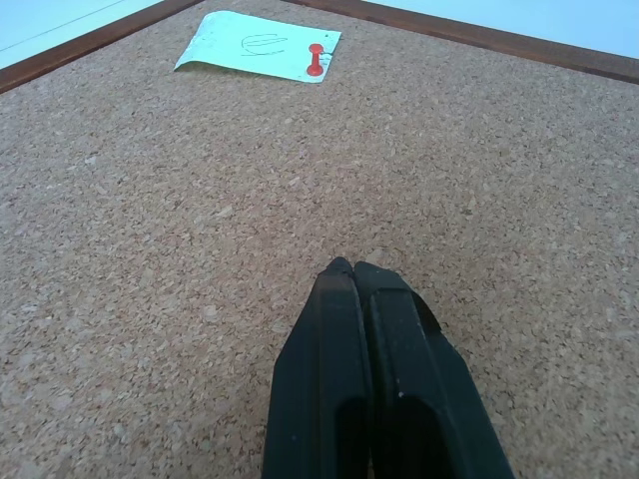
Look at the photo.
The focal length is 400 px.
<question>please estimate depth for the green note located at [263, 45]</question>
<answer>approx. 7.8 inches</answer>
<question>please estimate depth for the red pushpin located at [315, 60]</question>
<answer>approx. 7.4 inches</answer>
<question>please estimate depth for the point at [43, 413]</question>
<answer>approx. 3.5 inches</answer>
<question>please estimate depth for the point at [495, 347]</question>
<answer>approx. 3.8 inches</answer>
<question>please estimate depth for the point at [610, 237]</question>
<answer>approx. 4.6 inches</answer>
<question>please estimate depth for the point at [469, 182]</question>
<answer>approx. 5.2 inches</answer>
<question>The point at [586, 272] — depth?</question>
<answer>approx. 4.3 inches</answer>
